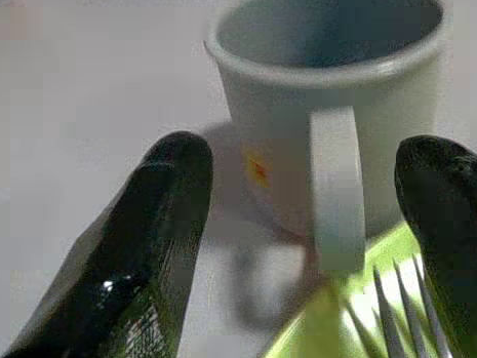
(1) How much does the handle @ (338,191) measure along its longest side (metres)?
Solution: around 0.047 m
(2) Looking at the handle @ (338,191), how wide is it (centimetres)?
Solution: around 1.2 cm
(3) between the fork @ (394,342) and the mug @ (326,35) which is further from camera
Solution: the mug
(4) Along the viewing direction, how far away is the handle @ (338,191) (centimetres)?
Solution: around 10.4 cm
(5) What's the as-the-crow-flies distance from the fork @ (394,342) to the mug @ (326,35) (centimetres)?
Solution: around 12.1 cm
